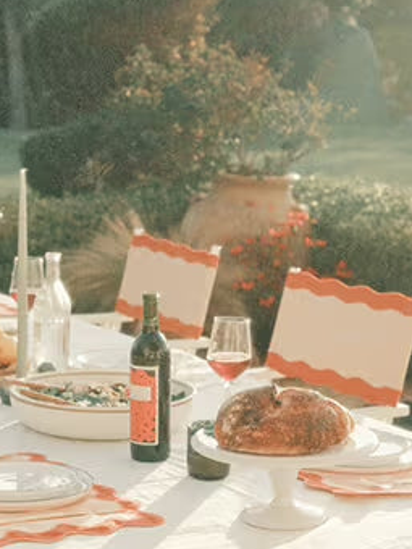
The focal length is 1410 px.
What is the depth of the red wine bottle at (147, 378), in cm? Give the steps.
Opposite edges: (149, 293), (149, 463)
Physical size ≈ 30.6 cm
Apparent size = 463 − 293 = 170 px
Depth = focal length × physical size / apparent size = 1410 × 30.6 / 170 = 253.8 cm
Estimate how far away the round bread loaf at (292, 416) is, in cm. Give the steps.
Opposite edges: (215, 417), (354, 424)
Physical size ≈ 20.6 cm
Apparent size = √((354 − 215)² + (424 − 417)²) = 139 px
Depth = focal length × physical size / apparent size = 1410 × 20.6 / 139 = 209.0 cm
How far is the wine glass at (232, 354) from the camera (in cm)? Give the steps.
Opposite edges: (229, 316), (229, 383)
Physical size ≈ 12.6 cm
Apparent size = 383 − 316 = 67 px
Depth = focal length × physical size / apparent size = 1410 × 12.6 / 67 = 265.2 cm
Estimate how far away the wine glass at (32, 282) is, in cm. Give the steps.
Opposite edges: (35, 256), (28, 308)
Physical size ≈ 12.0 cm
Apparent size = √((35 − 28)² + (308 − 256)²) = 52 px
Depth = focal length × physical size / apparent size = 1410 × 12.0 / 52 = 325.4 cm
